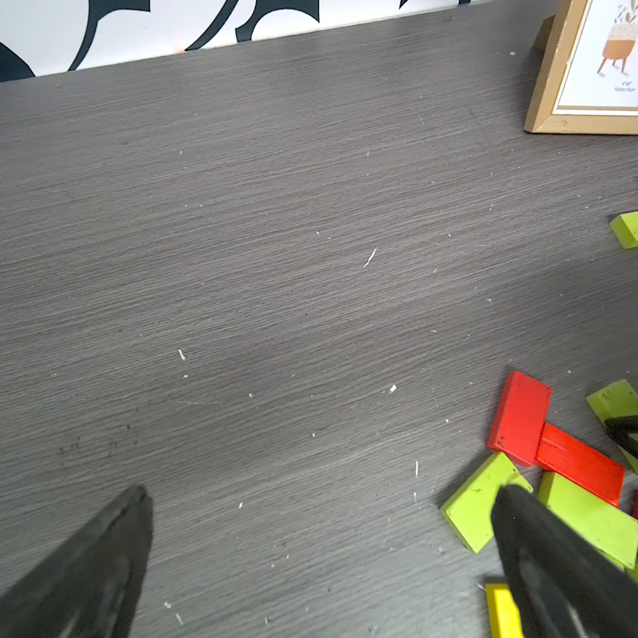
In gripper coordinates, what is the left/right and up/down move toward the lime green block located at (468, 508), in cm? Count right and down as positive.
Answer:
[10.3, 13.7]
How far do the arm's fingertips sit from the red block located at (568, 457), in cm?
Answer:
25.0
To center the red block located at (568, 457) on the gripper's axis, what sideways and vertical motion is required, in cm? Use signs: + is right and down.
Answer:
[18.2, 12.0]
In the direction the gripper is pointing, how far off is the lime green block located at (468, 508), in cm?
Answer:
9.6
